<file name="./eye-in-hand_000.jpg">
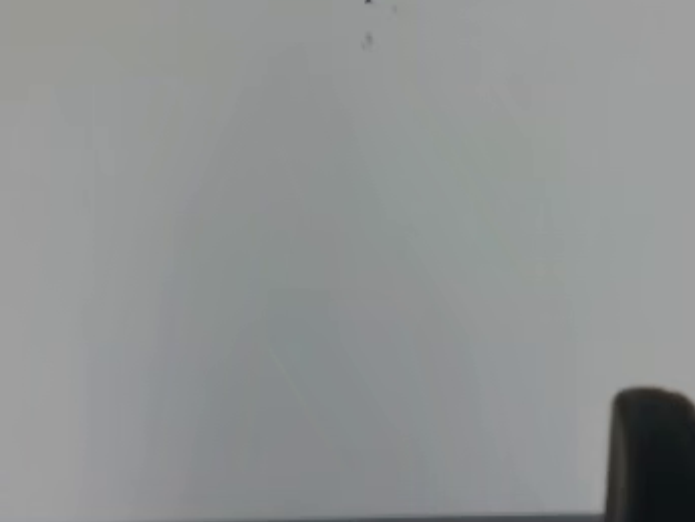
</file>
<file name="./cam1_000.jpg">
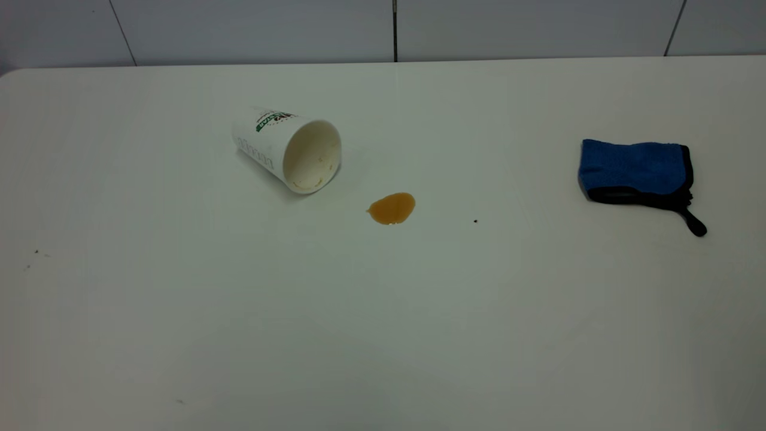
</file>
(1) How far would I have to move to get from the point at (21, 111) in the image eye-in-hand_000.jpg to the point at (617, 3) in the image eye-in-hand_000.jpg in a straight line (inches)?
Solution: 10.8 in
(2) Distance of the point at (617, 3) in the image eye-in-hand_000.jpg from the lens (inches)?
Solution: 21.7 in
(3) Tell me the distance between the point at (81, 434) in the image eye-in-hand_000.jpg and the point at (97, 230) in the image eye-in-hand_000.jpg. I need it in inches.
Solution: 3.5 in
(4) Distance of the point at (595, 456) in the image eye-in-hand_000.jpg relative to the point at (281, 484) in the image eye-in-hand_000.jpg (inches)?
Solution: 4.8 in
